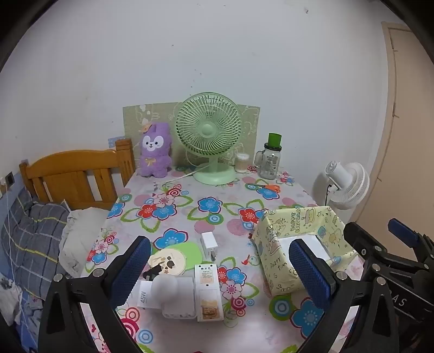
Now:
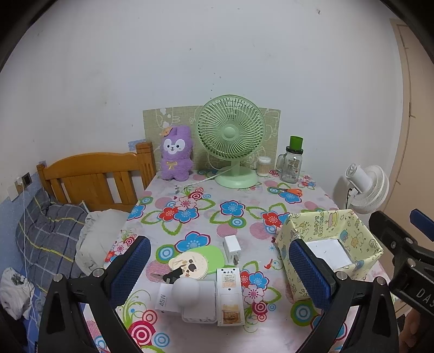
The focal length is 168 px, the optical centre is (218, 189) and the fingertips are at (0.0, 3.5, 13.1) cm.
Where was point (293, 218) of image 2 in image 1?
[269, 215]
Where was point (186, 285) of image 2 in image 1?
[165, 281]
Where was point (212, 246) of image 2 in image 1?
[190, 243]
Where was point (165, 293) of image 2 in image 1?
[145, 290]
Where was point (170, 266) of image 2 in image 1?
[149, 263]
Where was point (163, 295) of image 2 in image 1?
[144, 292]
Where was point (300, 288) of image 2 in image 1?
[277, 284]
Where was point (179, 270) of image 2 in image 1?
[158, 267]
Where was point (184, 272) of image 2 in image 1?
[163, 269]
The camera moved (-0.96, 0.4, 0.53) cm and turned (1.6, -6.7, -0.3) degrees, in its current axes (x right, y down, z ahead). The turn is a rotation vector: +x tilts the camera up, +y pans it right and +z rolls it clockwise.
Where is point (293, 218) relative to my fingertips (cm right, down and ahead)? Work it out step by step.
In image 1: (269, 215)
Lens distortion: small
Without the rotation = (269, 215) rotated by (-1.6, 6.7, 0.3) degrees = (292, 221)
Parallax in y = 221 - 218 = 3 px, too small to triangulate
Estimated depth ≈ 31.8 cm
Right of the camera ≈ 15.4 cm
Down from the camera ≈ 5.9 cm
From the fingertips = (right, down, depth) - fingertips = (15.4, 5.9, 31.8) - (0.0, 3.5, 13.1) = (15.4, 2.4, 18.7) cm
Would closing now pinch that exact spot? no
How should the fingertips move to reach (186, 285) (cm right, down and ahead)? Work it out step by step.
In image 1: (165, 281)
Lens distortion: too large to triangulate
Estimated depth ≈ 23.9 cm
Right of the camera ≈ -5.3 cm
Down from the camera ≈ 15.6 cm
From the fingertips = (right, down, depth) - fingertips = (-5.3, 15.6, 23.9) - (0.0, 3.5, 13.1) = (-5.3, 12.1, 10.8) cm
Would closing now pinch that exact spot? no
